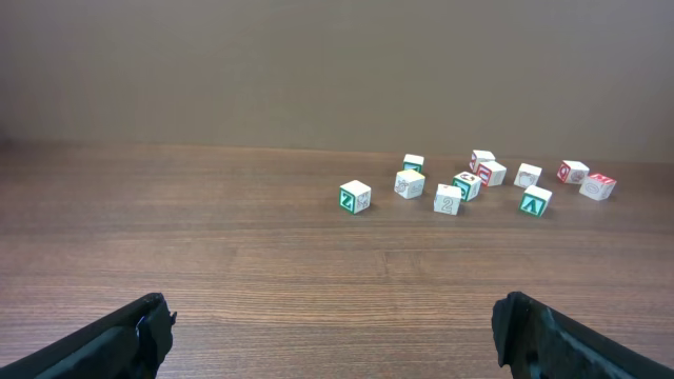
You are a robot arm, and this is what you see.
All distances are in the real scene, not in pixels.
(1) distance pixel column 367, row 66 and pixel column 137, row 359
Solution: 0.544 m.
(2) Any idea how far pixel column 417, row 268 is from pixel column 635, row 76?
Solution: 0.556 m.
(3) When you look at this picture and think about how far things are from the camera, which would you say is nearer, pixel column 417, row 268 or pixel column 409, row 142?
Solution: Pixel column 417, row 268.
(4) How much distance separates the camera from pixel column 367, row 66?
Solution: 0.558 m.
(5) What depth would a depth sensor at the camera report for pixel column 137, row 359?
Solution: 0.081 m.
